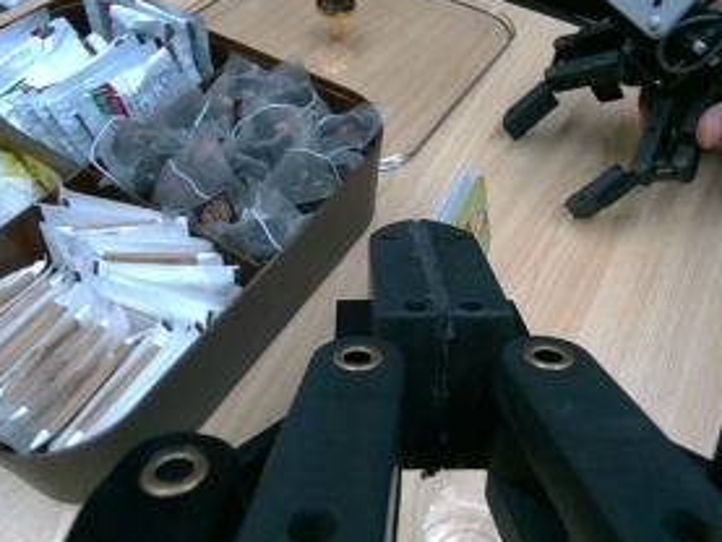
How far is point x=478, y=272 located from point x=462, y=420?
A) 1 centimeter
B) 3 centimeters
B) 3 centimeters
I want to know how far point x=84, y=201 is from the camera.
A) 85 centimeters
B) 49 centimeters
C) 29 centimeters
D) 147 centimeters
C) 29 centimeters
Identify the one closer to the camera: point x=543, y=285 or point x=56, y=381.
A) point x=56, y=381
B) point x=543, y=285
A) point x=56, y=381
Which is closest to the camera between point x=444, y=402 and point x=87, y=209?
A) point x=444, y=402
B) point x=87, y=209
A) point x=444, y=402
